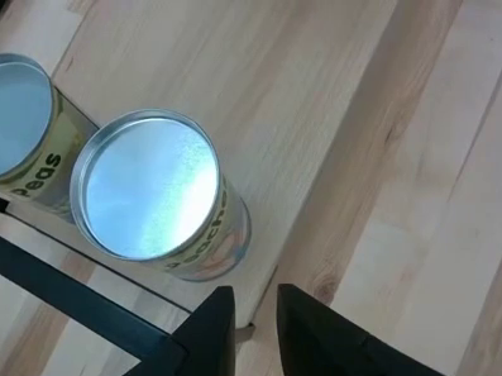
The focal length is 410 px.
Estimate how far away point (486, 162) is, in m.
0.282
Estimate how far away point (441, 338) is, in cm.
26.5
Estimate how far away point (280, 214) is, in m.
0.259
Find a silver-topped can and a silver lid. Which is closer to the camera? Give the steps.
Silver-topped can: at (12, 132), depth ~ 19.8 cm
Silver lid: at (143, 191), depth ~ 17.7 cm
Comparison: 17.7 < 19.8
Closer to the camera: silver lid
